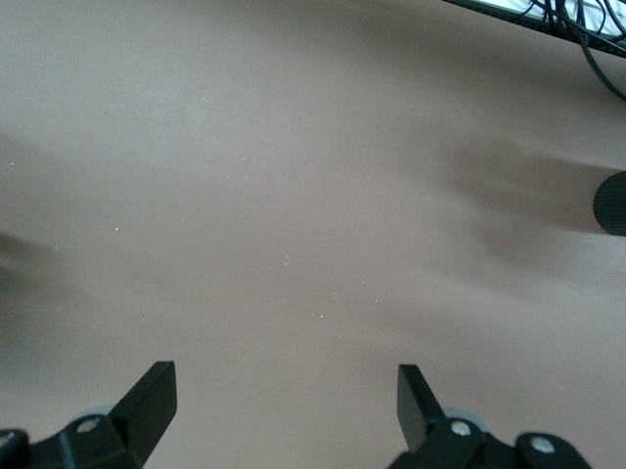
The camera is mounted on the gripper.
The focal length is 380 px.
(1) What's the z-distance of point <394, 213> from the camera, in m?
Solution: Looks like 0.561 m.
(2) distance from camera to point <333, 306>, in m?
Solution: Point <333, 306> sits about 0.577 m away.
(3) Need depth of point <133, 193> from the camera. Give it in m.
Solution: Point <133, 193> sits about 0.573 m away.
(4) From the camera, how far is point <536, 93>, in m?
Solution: About 0.536 m from the camera.
(5) What's the camera depth reading for point <251, 328>, in m?
Solution: I'd say 0.585 m.
(6) Please determine how far apart point <45, 405> and point <333, 306> are. Give it in m.
Solution: Around 0.498 m.
